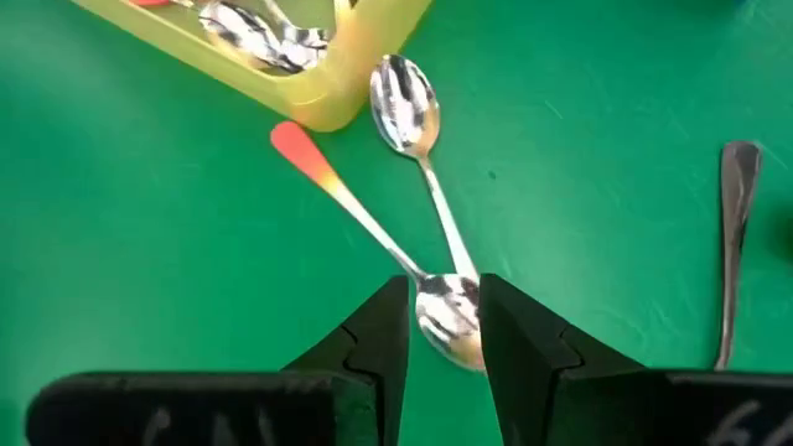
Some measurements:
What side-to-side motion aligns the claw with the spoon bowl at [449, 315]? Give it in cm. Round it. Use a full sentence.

The side offset from the fingertips to the spoon bowl at [449, 315] works out to 1 centimeter right.

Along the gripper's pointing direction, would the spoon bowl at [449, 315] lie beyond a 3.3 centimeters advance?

yep

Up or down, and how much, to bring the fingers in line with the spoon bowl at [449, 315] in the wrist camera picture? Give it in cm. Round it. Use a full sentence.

The gripper's vertical error to the spoon bowl at [449, 315], expressed in its own frame, is 5 centimeters down.

